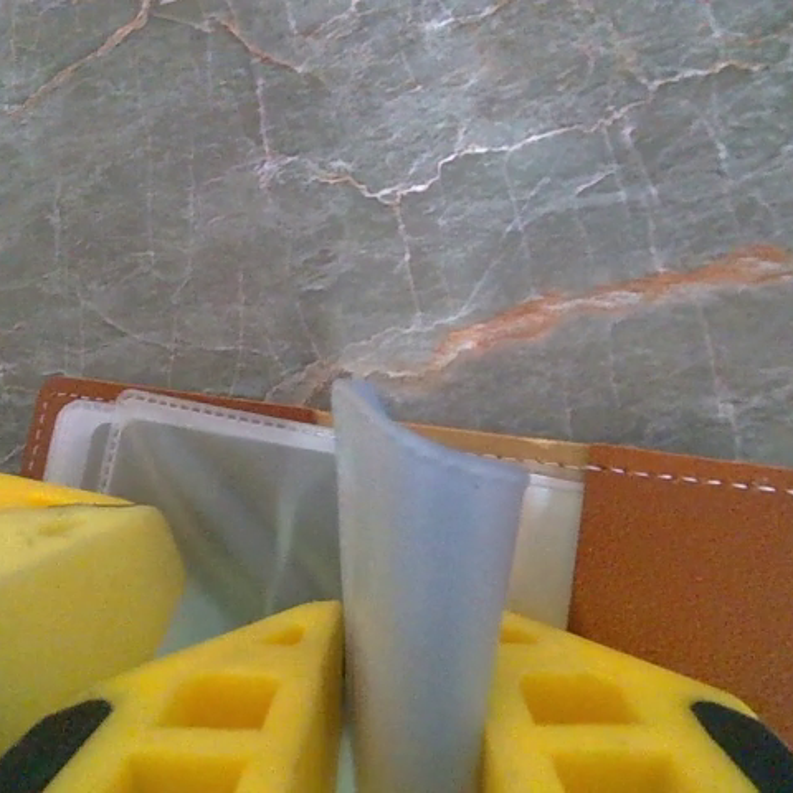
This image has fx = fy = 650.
> Depth to the card holder seen at (691, 595), please.
A) 2 cm B) 17 cm C) 9 cm D) 4 cm
C
> how far sideways is the card holder seen at (691, 595) from the tool tip
A) 4 cm left B) 4 cm right
B
> In the gripper's frame, what's the up/down move from the current aim to the card holder seen at (691, 595)? Roughly is fine.
1 cm up
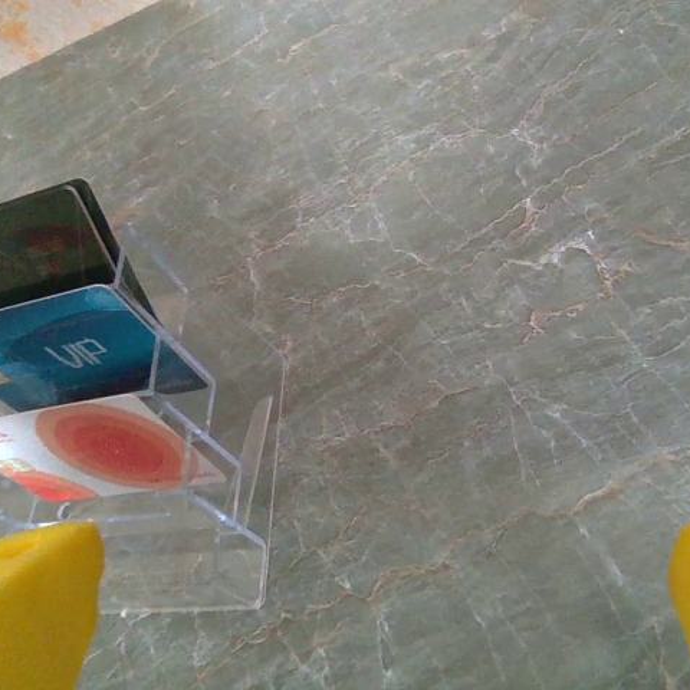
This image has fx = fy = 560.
> Depth to the red-and-white card seen at (81, 447), please.
A) 20 cm B) 42 cm
A
> how far sideways is the black card seen at (15, 245) from the tool tip
A) 12 cm right B) 12 cm left
B
> In the gripper's frame, what's the up/down move from the current aim to the black card seen at (15, 245)?
A) 2 cm up B) 2 cm down
A
